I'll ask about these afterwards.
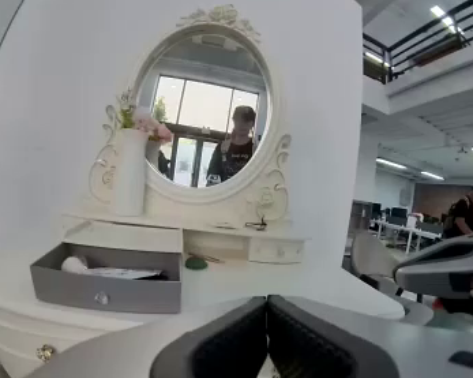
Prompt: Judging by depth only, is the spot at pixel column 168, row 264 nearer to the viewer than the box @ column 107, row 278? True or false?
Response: False

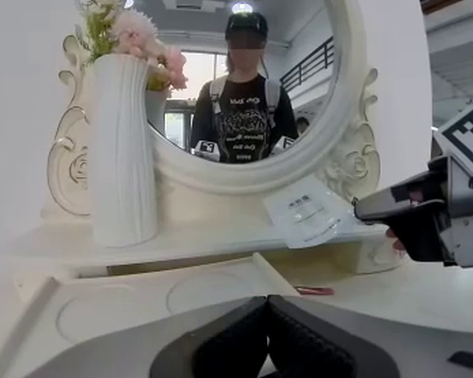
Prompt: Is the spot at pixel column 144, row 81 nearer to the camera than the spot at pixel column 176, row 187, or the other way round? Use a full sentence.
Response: In the comparison between the spot at pixel column 176, row 187 and the spot at pixel column 144, row 81, the closer to the camera is the spot at pixel column 144, row 81.

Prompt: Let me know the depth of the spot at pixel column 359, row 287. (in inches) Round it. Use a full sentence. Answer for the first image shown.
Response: Along the camera's viewing axis, the spot at pixel column 359, row 287 is 17 in out.

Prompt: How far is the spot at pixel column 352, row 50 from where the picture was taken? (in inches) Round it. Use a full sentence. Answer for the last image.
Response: The z-distance from the camera to the spot at pixel column 352, row 50 is 14 in.

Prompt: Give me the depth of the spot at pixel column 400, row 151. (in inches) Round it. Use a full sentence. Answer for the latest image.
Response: Seen from the camera, the spot at pixel column 400, row 151 lies at a depth of 17 in.

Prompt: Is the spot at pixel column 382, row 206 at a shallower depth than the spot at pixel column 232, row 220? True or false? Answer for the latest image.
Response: True

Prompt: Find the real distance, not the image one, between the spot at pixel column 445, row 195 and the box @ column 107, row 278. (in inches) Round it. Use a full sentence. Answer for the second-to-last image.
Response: The real-world distance between the spot at pixel column 445, row 195 and the box @ column 107, row 278 is approximately 240 in.

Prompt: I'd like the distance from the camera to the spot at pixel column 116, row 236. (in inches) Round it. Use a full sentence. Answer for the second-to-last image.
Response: The spot at pixel column 116, row 236 is at a depth of 16 in.

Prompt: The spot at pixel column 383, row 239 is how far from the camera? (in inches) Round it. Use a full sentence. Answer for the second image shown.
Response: The spot at pixel column 383, row 239 sits 12 in from the camera.

